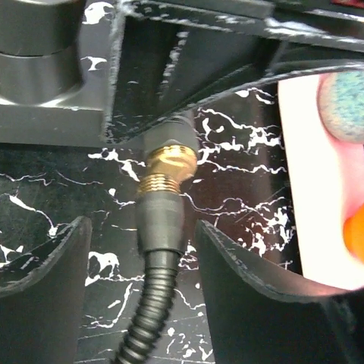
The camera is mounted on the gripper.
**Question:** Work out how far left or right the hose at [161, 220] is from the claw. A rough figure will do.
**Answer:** 9mm to the right

